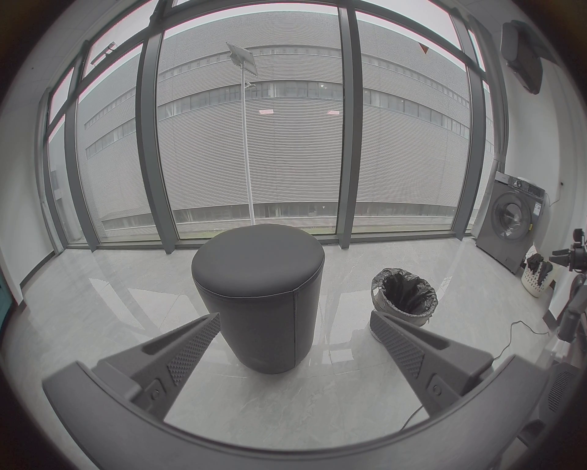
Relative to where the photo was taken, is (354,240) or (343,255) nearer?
(343,255)

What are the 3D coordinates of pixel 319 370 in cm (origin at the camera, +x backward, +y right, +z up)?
(-47.0, 9.3, -49.2)

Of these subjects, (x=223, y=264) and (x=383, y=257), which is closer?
(x=223, y=264)

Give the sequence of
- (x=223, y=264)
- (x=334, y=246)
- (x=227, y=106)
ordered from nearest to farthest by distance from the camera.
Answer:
1. (x=223, y=264)
2. (x=227, y=106)
3. (x=334, y=246)

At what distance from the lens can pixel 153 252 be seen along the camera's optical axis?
1.153 m

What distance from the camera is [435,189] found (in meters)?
1.170

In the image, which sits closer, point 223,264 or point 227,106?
point 223,264

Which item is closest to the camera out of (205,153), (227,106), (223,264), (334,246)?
(223,264)

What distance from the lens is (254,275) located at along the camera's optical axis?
28.6cm

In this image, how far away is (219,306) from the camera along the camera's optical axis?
269 mm

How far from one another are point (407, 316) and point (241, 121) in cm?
133.2

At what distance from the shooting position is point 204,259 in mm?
327

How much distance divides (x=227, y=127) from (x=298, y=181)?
63.3cm

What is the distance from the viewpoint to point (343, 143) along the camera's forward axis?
3.179 ft

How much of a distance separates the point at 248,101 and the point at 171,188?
2.899 feet

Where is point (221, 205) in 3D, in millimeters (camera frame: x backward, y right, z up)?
(-1155, -568, 238)

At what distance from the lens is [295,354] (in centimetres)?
41.1

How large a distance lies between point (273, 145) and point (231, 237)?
0.831m

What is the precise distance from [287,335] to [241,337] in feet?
0.351

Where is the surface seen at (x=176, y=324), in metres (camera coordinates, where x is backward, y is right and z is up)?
(-0.601, -0.581, -0.434)

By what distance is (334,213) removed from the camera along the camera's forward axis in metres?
1.245

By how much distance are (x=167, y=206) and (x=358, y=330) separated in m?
1.582

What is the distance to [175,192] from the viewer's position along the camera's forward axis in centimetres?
106.6
